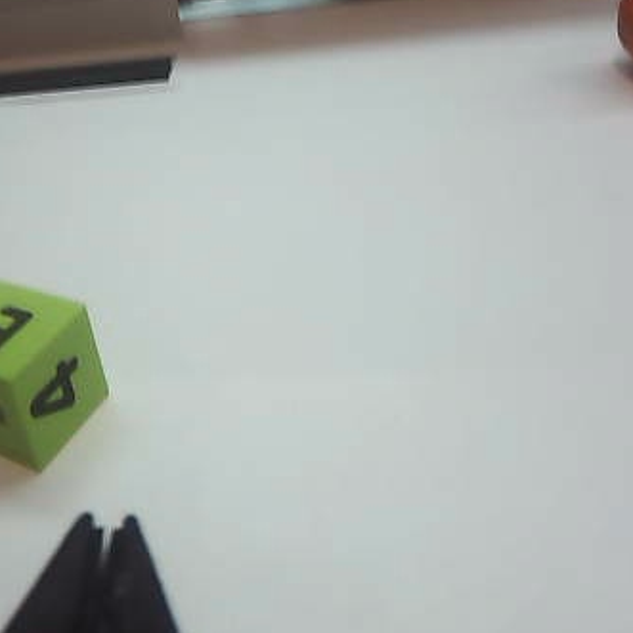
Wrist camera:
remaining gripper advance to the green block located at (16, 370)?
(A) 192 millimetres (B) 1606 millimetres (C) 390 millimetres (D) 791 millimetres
A
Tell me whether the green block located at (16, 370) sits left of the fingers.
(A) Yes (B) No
A
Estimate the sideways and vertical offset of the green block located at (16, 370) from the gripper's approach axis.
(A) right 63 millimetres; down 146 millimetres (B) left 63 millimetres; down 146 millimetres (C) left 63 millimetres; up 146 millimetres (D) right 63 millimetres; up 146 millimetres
B
